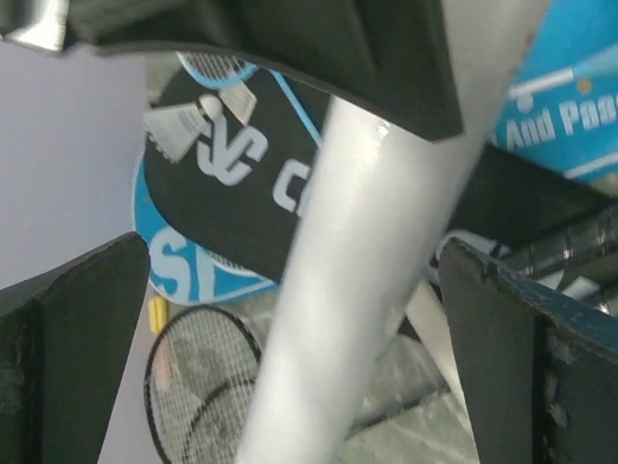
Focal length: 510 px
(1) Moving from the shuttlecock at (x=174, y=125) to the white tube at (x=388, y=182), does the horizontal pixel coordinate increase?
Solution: yes
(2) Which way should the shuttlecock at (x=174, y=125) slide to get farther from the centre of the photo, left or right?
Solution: left
